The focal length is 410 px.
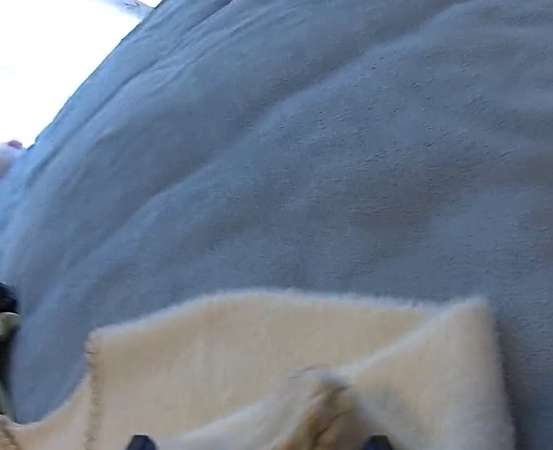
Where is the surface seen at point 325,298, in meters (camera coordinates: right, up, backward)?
(0.024, -0.036, -0.197)

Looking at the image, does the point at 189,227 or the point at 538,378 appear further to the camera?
the point at 189,227

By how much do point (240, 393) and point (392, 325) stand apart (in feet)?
0.277

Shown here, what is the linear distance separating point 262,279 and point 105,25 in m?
0.984

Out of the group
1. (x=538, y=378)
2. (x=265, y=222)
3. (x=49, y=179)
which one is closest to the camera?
(x=538, y=378)

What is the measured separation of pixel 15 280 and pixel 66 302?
0.200 m

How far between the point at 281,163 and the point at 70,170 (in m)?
0.376

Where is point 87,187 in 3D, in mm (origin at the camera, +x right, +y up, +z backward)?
(-230, 57, -472)

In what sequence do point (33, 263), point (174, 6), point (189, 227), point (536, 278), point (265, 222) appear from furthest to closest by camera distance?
point (174, 6), point (33, 263), point (189, 227), point (265, 222), point (536, 278)

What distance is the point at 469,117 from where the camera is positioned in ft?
0.725

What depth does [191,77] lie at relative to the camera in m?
0.455

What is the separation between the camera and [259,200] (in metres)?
0.280

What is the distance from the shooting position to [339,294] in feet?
0.680

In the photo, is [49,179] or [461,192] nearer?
[461,192]

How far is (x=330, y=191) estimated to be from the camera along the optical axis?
246 millimetres

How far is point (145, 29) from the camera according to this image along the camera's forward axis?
2.620 feet

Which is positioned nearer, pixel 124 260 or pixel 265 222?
pixel 265 222

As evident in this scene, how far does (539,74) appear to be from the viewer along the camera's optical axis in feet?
0.691

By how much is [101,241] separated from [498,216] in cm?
35.6

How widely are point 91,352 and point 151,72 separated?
42.6 cm

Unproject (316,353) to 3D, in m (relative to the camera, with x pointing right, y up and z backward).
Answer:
(0.019, -0.059, -0.183)

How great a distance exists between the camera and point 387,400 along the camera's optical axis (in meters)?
0.135

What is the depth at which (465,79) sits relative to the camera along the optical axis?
9.41 inches
